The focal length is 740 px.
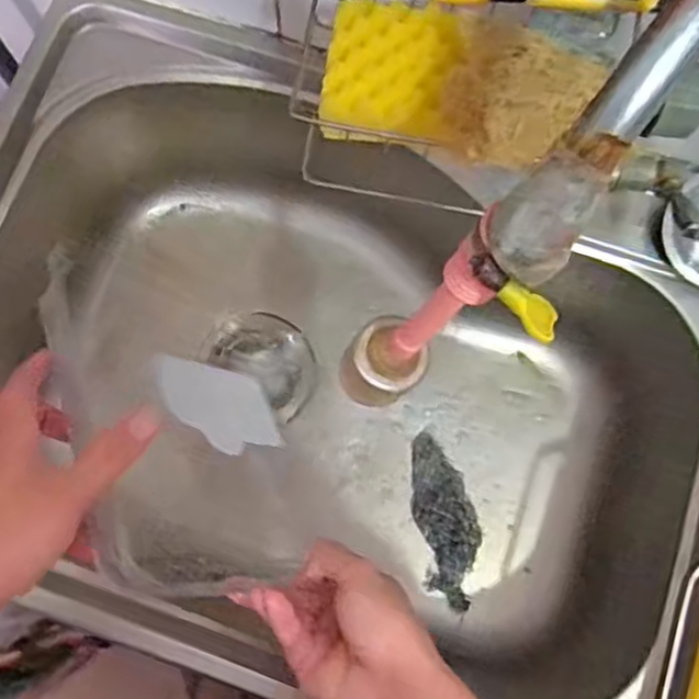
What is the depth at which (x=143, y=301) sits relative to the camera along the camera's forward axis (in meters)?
0.708

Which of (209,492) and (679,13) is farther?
(209,492)

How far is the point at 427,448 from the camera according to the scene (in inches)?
26.03

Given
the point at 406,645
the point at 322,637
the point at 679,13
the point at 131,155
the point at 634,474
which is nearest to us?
the point at 679,13

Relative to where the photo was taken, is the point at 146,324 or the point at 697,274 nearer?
the point at 697,274

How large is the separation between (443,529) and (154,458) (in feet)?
0.903

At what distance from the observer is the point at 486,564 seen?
653mm

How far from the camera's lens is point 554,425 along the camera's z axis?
66.8 centimetres

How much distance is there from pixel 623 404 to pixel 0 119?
0.529 m

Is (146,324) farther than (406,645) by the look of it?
Yes

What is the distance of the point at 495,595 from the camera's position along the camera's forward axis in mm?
642

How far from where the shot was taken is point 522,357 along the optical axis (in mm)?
690

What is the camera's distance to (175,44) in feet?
1.890

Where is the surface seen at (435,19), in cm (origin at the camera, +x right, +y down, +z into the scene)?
(4.4, -17.2, 38.1)

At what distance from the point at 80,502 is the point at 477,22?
11.54 inches

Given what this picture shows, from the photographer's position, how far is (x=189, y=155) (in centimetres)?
67.2

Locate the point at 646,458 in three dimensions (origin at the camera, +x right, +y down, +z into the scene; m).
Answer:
(0.226, 0.082, 0.578)

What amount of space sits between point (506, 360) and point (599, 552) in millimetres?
186

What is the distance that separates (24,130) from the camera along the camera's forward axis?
0.544 metres

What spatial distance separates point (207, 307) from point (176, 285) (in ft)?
0.124

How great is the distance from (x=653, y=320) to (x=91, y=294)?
0.495 meters

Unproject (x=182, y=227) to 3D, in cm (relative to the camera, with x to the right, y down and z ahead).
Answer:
(-16.0, -11.7, 70.0)

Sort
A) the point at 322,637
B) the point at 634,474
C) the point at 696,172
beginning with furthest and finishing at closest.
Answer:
the point at 634,474
the point at 696,172
the point at 322,637
